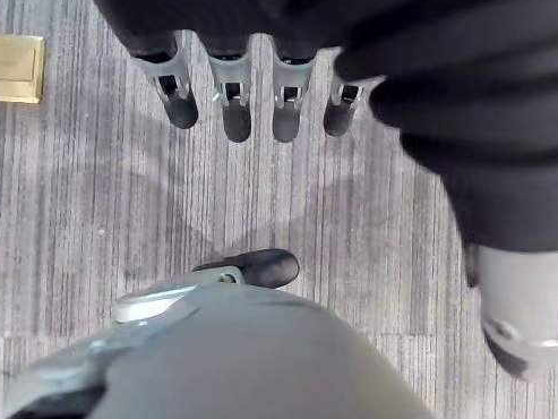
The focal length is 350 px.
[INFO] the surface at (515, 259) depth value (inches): 2.9
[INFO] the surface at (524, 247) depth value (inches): 2.8
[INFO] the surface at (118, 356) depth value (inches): 4.7
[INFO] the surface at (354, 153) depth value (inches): 22.0
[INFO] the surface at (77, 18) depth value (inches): 21.0
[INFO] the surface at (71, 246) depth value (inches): 20.5
